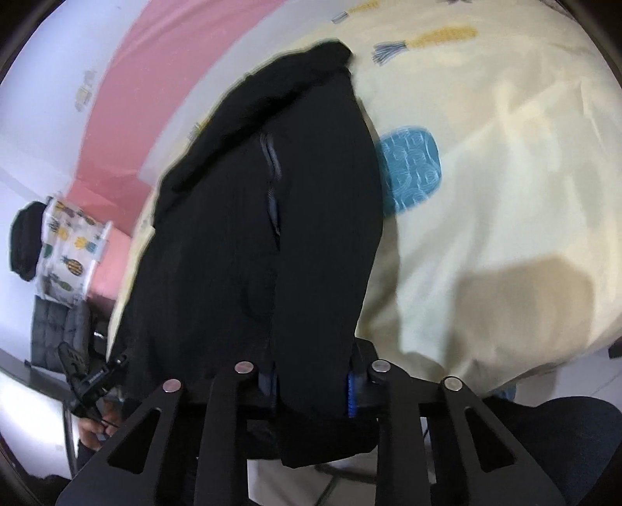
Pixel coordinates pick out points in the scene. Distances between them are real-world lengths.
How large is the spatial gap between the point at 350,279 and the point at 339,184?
5.7 centimetres

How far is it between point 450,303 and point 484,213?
48 mm

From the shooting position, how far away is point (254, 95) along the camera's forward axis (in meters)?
0.27

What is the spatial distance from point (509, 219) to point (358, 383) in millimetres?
99

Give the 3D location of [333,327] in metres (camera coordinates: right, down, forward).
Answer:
(0.010, 0.027, 0.095)

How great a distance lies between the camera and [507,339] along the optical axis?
6.9 cm

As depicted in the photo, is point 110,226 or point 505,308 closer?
point 505,308

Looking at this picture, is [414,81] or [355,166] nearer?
[355,166]

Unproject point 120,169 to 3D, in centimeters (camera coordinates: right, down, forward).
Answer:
(-107.9, -53.0, 97.9)

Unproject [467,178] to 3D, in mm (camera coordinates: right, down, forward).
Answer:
(87, -45, 104)

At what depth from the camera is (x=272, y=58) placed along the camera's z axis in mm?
613

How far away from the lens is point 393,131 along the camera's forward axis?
6.35 inches

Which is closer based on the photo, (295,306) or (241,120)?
(295,306)

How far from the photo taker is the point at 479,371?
0.07 m

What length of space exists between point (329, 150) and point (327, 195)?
4.4 centimetres

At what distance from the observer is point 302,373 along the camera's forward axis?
8.4cm

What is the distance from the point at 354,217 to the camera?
0.389 feet

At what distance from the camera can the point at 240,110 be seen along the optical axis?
288 millimetres

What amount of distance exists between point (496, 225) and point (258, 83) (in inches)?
13.68

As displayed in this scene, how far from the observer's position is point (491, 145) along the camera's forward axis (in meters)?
0.10

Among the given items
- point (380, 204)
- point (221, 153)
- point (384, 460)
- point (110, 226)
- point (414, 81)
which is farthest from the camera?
point (110, 226)

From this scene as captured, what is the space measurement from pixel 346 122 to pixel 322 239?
0.363ft

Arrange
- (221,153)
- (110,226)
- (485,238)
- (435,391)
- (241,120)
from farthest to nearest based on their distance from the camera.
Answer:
(110,226), (221,153), (241,120), (485,238), (435,391)
